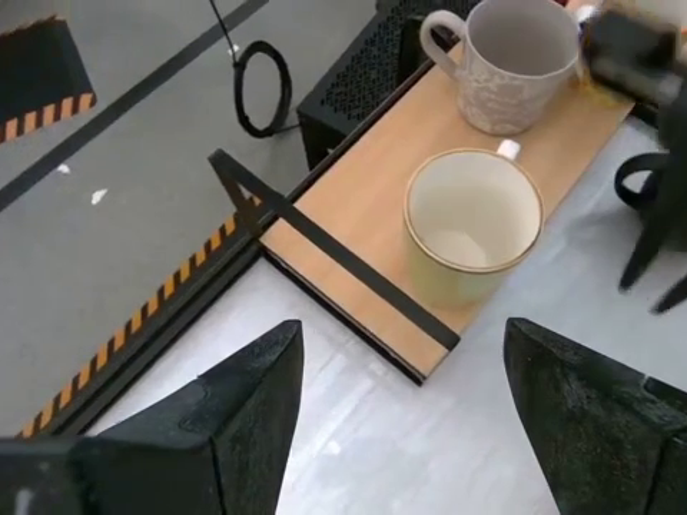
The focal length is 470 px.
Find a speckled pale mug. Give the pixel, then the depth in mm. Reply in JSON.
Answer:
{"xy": [518, 59], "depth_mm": 443}

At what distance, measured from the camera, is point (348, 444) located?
0.408 m

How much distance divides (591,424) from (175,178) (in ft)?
5.214

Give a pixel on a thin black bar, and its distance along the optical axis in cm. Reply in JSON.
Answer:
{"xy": [334, 249], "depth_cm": 28.4}

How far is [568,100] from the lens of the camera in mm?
481

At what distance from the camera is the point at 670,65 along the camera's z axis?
0.201 m

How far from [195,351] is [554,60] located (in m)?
0.437

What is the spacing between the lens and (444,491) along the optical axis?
389 mm

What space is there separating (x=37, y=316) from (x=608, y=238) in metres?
1.472

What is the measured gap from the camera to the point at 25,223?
148.6 cm

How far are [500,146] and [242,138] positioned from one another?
1246mm

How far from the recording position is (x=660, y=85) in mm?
205

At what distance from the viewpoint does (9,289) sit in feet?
4.597

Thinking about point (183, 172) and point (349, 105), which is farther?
point (183, 172)

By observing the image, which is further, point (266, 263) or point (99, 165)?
point (99, 165)

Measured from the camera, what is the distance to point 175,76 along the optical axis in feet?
5.559

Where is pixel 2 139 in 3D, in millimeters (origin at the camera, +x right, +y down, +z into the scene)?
(-1161, -402, 1621)

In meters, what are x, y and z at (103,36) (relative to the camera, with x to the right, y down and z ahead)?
(-0.907, -0.839, 1.794)

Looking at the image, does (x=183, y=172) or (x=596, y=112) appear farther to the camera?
(x=183, y=172)

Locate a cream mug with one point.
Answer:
[474,215]
